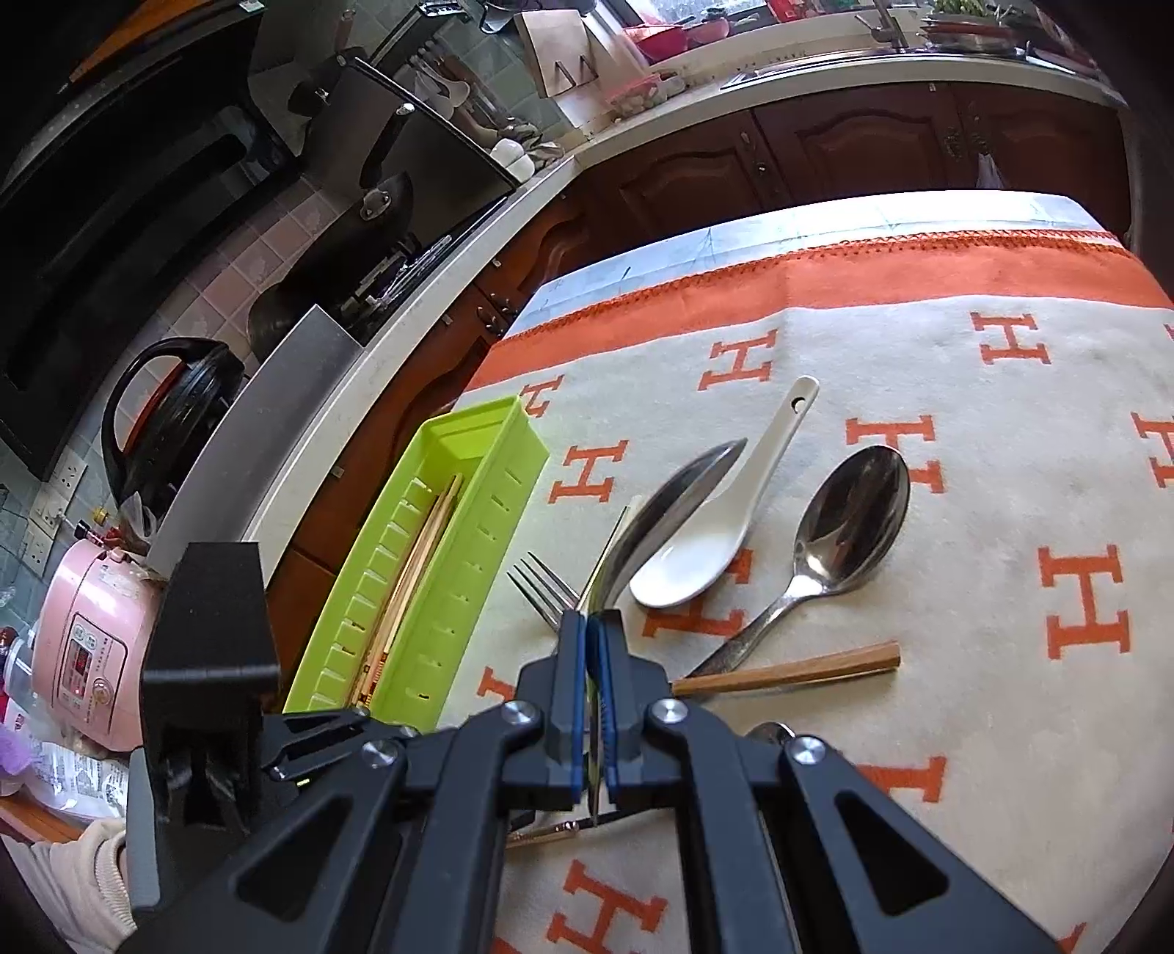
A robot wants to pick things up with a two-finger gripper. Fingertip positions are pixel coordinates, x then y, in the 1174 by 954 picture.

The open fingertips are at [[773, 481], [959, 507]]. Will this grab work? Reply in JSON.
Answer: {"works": true}

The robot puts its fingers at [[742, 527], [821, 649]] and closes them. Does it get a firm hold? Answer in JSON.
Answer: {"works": false, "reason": "misses"}

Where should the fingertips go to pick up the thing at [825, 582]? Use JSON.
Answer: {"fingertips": [[813, 478], [894, 590]]}

